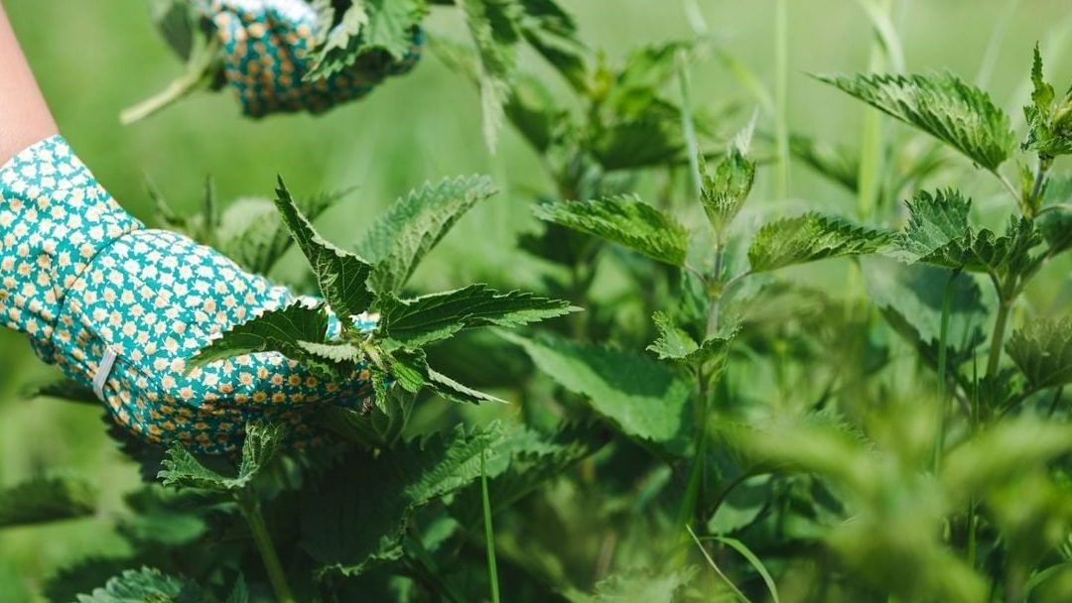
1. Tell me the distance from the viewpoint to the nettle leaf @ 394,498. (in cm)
75.1 cm from the camera.
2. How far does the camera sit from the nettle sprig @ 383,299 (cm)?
I'd estimate 68.2 cm.
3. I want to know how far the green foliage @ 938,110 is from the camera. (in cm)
71.4 cm or so.
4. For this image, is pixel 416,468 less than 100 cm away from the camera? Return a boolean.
true
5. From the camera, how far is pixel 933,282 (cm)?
It's 81.0 cm away.
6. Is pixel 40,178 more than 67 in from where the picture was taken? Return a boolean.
false
